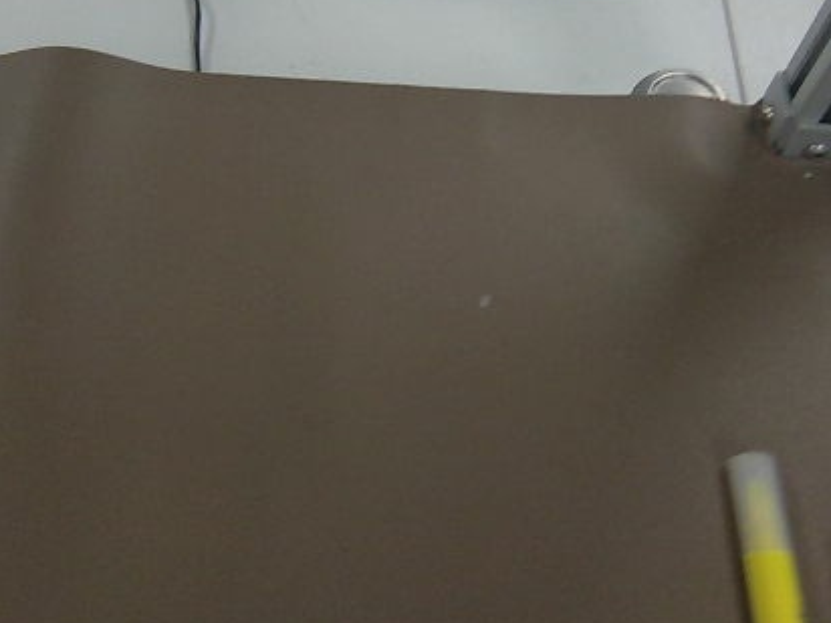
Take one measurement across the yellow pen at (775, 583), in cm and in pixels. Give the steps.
Physical size ≈ 1.8 cm
Edge pixels: (747, 589), (797, 580)
Apparent size = √((797 − 747)² + (589 − 580)²) = 51 px
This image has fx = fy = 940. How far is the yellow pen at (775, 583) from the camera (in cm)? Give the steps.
Distance = focal length × physical size / apparent size = 940 × 1.8 / 51 = 33.2 cm
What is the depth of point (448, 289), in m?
0.390
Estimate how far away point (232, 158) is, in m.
0.420
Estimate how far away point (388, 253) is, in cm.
39.8
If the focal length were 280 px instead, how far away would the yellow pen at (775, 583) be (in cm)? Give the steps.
Distance = focal length × physical size / apparent size = 280 × 1.8 / 51 = 9.9 cm
